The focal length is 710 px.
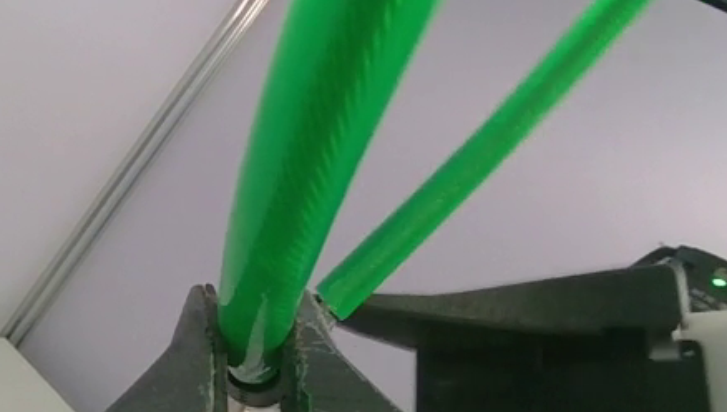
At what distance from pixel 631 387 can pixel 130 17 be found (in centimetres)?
84.5

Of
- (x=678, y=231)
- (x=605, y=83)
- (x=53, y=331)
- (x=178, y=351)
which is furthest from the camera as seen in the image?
(x=53, y=331)

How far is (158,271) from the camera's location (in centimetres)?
103.8

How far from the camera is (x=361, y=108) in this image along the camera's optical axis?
0.080 metres

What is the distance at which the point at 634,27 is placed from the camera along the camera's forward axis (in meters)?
0.979

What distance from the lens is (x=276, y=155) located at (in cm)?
8.4

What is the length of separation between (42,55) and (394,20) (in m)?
0.869

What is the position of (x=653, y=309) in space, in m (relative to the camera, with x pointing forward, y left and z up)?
(0.242, -0.091, -0.033)

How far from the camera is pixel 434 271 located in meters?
0.956

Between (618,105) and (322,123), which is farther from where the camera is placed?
(618,105)

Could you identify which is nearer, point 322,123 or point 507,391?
point 322,123

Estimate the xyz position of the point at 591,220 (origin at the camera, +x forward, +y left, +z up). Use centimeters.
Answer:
(93.2, -27.8, -1.8)

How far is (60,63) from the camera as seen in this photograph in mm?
858

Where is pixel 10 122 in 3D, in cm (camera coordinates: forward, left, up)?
(83.9, 44.0, 10.5)

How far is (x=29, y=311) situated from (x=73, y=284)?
0.081 meters

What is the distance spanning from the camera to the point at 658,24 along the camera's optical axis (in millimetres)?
973

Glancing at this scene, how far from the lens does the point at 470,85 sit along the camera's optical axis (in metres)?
1.004

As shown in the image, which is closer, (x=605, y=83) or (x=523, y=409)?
(x=523, y=409)

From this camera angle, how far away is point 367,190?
1.003 m

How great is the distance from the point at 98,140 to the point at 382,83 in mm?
995

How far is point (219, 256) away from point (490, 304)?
0.824 meters

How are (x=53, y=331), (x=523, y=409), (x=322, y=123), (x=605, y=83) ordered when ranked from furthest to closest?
(x=53, y=331) → (x=605, y=83) → (x=523, y=409) → (x=322, y=123)

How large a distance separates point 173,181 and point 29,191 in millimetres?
218
